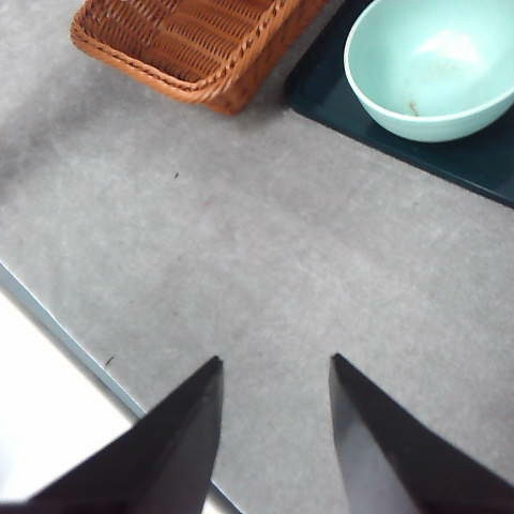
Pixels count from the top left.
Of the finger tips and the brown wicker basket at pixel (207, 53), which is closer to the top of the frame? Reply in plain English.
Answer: The brown wicker basket at pixel (207, 53) is closer to the top edge than the finger tips.
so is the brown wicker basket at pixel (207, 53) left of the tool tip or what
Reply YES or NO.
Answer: YES.
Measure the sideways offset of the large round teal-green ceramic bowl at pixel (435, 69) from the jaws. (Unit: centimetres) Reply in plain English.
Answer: Looks like 12.0 cm right.
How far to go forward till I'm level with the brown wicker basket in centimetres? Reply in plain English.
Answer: I'd say 37.1 cm.
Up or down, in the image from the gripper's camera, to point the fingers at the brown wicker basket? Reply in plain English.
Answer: Move up in the image.
